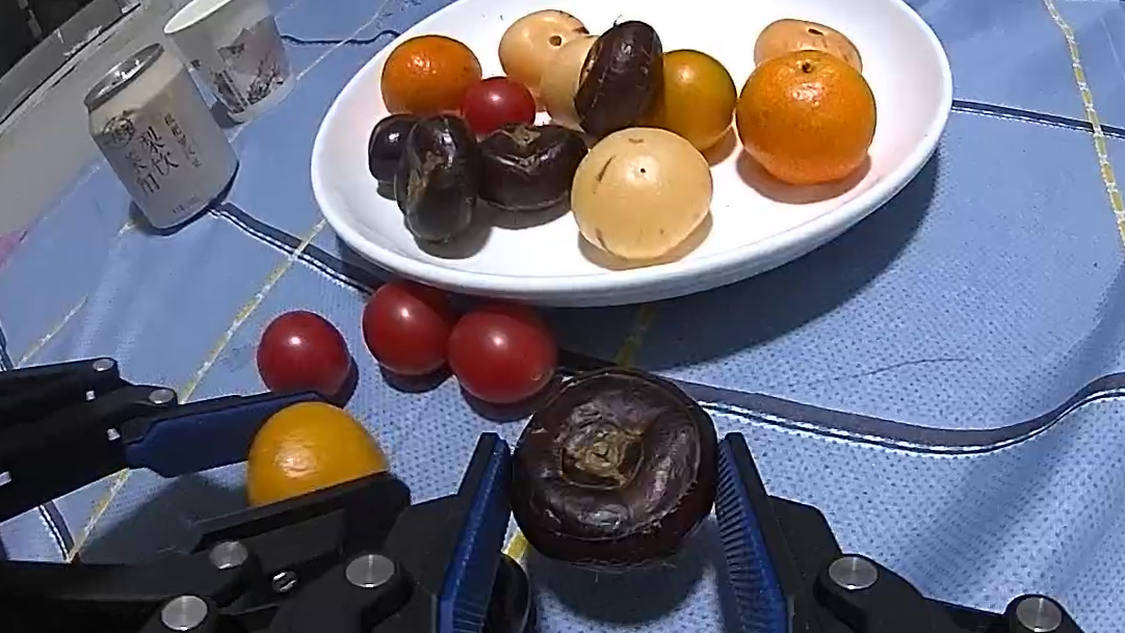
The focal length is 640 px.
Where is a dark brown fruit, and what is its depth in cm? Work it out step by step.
Pixel: (619, 89)
Edges: (580, 80), (662, 80)
Span in the image = 662 − 580 = 82 px
Real span ≈ 2.6 cm
Distance from the camera = focal length × real span ÷ span in the image = 640 × 2.6 ÷ 82 = 20.3 cm
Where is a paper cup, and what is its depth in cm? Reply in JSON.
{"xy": [226, 33], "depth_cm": 31.0}
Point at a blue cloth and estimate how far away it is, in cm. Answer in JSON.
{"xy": [948, 380], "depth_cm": 16.0}
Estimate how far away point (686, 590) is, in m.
0.14
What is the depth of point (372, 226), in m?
0.21
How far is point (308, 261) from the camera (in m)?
0.24
